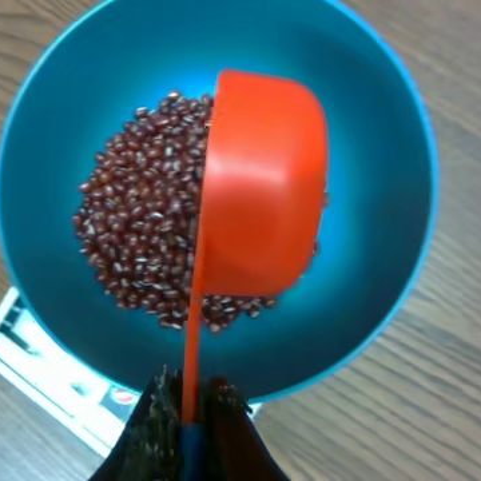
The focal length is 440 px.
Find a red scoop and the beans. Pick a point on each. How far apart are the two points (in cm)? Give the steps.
Red scoop: pixel (262, 181), depth ≈ 11.0 cm
Beans: pixel (132, 233), depth ≈ 20.7 cm
Difference across the image ≈ 5.0 cm
Depth difference = 20.7 - 11.0 = 9.7 cm
Total distance = √(difference across the image² + depth difference²) = √(5.0² + 9.7²) = 10.9 cm
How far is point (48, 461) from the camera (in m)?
0.260
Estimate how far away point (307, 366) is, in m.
0.162
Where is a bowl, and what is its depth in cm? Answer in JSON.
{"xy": [47, 175], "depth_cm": 19.8}
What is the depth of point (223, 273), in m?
0.121
